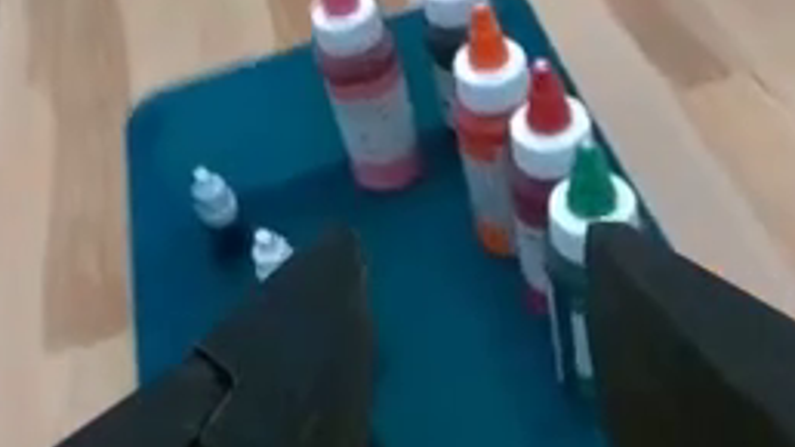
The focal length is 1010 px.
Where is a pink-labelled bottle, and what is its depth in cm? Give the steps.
Position in the image: (355, 50)
Endpoints: (326, 84), (400, 60)
Span in the image = sqrt((400 - 326)**2 + (84 - 60)**2) = 78 px
True span ~ 3.3 cm
Depth = focal length * true span / span in the image = 1010 * 3.3 / 78 = 42.7 cm
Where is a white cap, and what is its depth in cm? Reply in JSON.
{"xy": [540, 152], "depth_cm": 33.2}
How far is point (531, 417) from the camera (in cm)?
37.2
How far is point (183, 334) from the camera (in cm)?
40.1
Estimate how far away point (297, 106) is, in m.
0.466
